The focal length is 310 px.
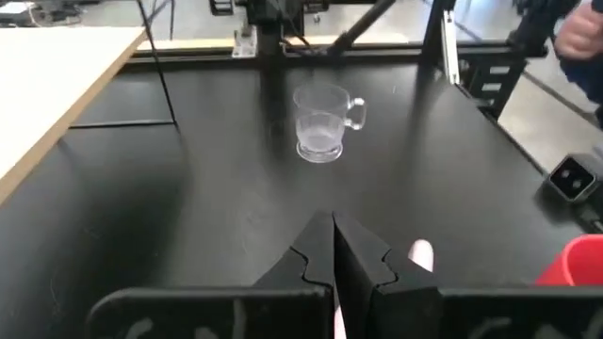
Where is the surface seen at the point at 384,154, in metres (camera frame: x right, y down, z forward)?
(0.116, -0.025, 0.437)

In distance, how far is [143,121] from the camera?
0.50 meters

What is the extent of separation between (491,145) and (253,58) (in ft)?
1.61

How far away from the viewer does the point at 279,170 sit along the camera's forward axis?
0.41 m

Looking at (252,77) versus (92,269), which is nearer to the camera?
(92,269)

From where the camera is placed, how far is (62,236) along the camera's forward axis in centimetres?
33.2

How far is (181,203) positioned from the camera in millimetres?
368

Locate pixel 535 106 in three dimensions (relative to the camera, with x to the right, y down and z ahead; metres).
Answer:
(1.792, -0.508, 2.331)

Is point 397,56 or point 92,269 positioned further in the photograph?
point 397,56

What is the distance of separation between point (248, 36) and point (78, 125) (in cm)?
42.7

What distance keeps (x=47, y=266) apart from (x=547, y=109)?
297.6 cm

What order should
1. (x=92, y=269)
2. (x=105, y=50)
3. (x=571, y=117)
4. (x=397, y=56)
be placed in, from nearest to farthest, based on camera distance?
(x=92, y=269) < (x=105, y=50) < (x=397, y=56) < (x=571, y=117)

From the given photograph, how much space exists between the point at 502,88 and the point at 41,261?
934mm

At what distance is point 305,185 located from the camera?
389mm

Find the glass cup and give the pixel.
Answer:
(324, 122)

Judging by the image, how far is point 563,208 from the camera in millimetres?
358

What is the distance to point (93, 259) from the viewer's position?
310mm

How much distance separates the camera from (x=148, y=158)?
0.43m
